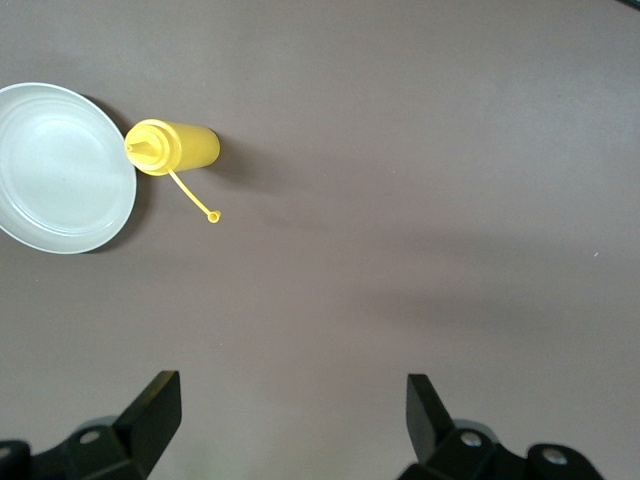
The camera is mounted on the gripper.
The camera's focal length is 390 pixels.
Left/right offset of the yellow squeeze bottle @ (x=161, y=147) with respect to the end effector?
12.1 cm left.
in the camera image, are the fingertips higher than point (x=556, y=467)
Yes.
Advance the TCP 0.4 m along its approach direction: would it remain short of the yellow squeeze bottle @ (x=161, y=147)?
No.
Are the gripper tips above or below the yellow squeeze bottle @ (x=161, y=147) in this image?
Below.
